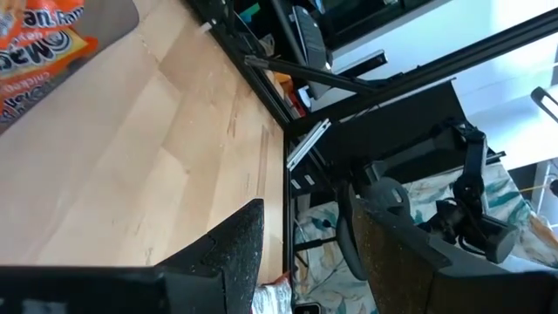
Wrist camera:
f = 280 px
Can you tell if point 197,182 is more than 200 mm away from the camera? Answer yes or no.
yes

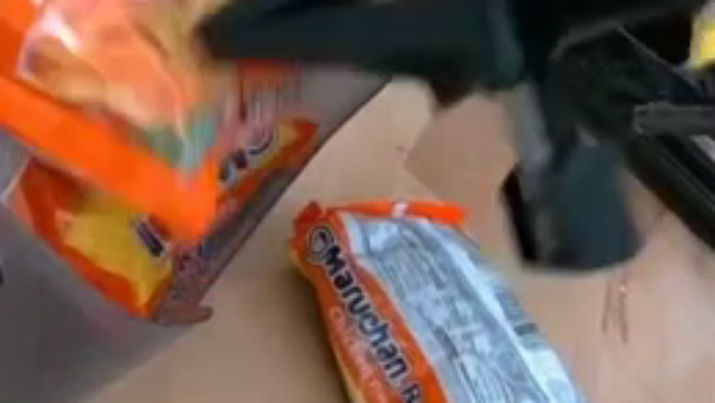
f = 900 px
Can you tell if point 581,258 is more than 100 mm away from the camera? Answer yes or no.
yes

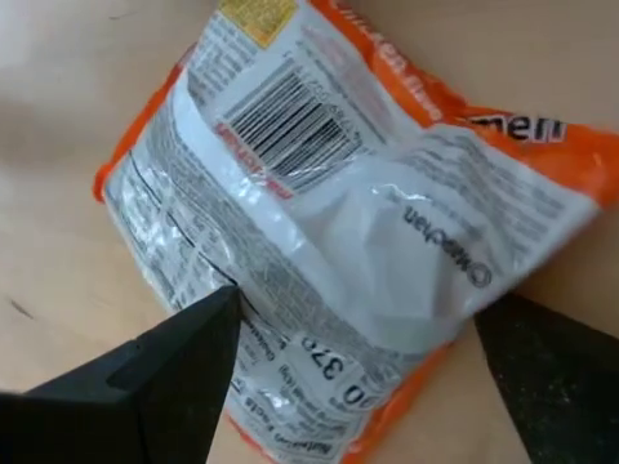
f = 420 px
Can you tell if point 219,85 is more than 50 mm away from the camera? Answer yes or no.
yes

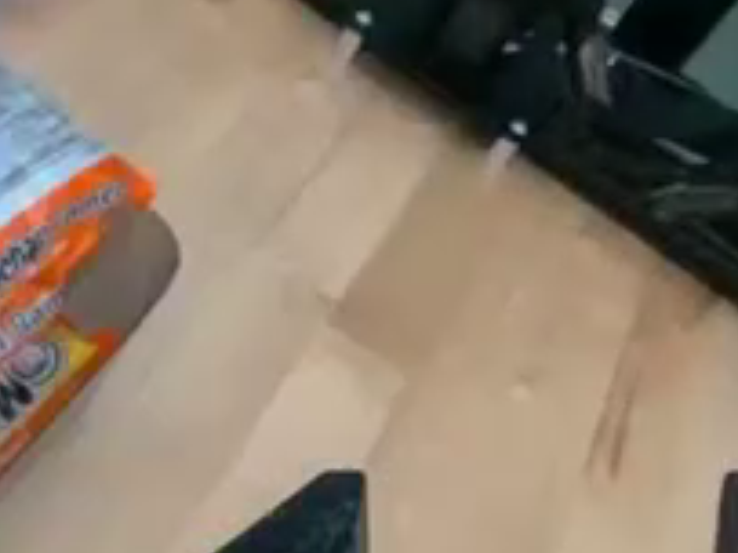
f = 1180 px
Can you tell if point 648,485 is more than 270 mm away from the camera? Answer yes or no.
yes

